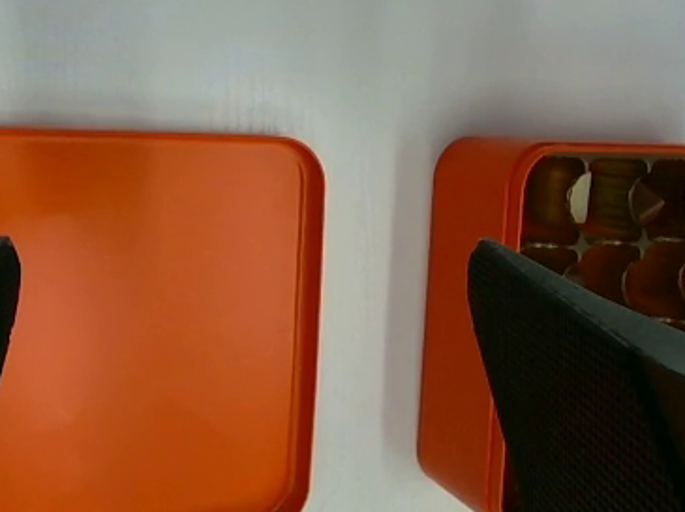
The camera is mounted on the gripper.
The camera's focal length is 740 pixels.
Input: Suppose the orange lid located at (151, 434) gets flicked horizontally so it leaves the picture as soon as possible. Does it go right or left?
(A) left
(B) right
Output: A
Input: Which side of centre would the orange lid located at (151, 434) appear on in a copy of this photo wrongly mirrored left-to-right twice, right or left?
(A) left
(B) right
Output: A
